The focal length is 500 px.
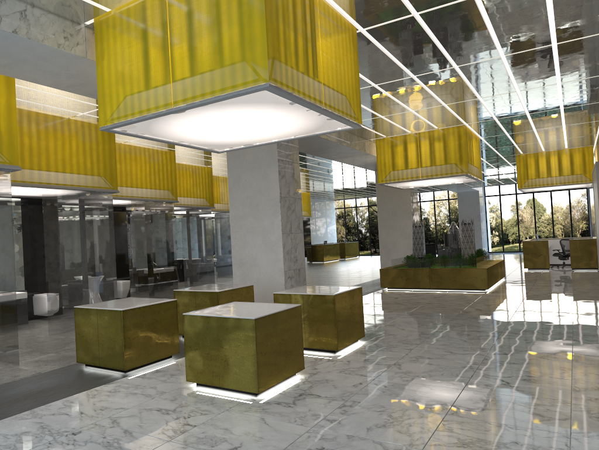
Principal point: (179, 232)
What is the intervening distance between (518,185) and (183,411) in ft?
85.7

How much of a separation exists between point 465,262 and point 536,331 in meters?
8.13

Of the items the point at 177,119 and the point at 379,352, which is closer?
the point at 177,119

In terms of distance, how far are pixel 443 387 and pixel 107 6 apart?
295 inches

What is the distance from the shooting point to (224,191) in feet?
93.2

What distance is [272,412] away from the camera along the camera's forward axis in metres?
6.50

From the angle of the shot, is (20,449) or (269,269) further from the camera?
(269,269)

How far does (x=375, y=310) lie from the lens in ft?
47.7

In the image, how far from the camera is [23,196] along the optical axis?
15.7 metres

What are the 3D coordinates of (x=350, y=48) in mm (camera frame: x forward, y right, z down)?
(8563, 2970, -3146)

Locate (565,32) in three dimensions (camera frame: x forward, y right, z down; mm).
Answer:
(9518, 7396, -3809)

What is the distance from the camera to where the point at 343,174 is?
99.0 feet

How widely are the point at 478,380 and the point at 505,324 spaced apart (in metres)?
5.22

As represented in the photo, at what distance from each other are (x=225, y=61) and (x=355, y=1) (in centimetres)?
289

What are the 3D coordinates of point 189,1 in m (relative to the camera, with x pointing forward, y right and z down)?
(6.87, 0.17, -3.18)

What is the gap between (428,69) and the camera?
37.1ft

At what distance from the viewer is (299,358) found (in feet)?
26.4

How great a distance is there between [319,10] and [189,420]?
6194mm

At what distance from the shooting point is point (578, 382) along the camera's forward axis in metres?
7.11

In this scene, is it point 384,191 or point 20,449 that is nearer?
point 20,449

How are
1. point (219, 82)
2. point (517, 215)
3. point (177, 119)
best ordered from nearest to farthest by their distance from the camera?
point (219, 82) < point (177, 119) < point (517, 215)

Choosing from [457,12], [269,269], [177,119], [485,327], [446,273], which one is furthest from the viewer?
[446,273]

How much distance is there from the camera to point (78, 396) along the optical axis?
7575mm
